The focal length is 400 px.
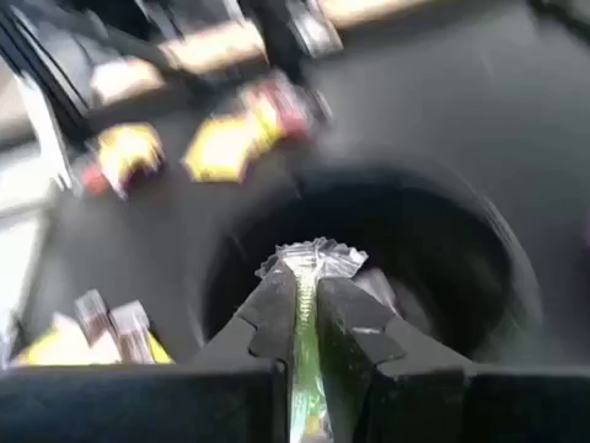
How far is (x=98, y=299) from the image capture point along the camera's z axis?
40.0cm

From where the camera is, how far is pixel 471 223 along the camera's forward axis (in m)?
0.253

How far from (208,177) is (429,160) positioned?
0.256m

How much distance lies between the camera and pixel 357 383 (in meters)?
0.071

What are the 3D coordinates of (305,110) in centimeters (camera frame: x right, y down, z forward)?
(1.2, -14.2, 51.0)

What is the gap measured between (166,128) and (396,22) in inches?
15.14

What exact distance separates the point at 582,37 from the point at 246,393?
0.640 m

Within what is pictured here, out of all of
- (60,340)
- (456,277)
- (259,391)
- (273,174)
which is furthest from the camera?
(273,174)

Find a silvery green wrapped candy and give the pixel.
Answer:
[305,357]

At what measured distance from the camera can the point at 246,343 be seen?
2.52 inches

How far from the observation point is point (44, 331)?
0.393m

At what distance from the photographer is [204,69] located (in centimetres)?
61.8

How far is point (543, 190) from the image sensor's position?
1.273ft

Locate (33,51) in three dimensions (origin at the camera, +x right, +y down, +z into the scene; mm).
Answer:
(-368, -240, 529)

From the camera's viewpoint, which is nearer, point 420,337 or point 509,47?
point 420,337

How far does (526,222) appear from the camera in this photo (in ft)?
1.216

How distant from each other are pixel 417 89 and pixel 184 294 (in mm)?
375

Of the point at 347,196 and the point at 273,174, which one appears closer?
the point at 347,196
